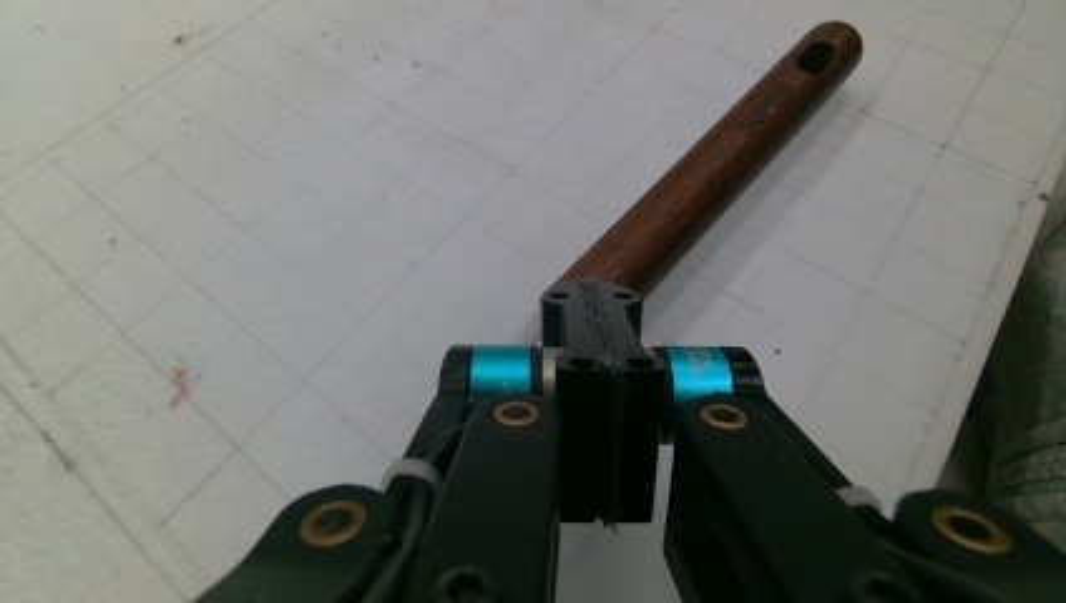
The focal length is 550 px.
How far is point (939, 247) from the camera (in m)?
0.14
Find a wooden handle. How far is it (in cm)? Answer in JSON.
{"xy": [637, 249], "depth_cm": 11.9}
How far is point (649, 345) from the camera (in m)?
0.13
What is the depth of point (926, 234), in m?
0.14
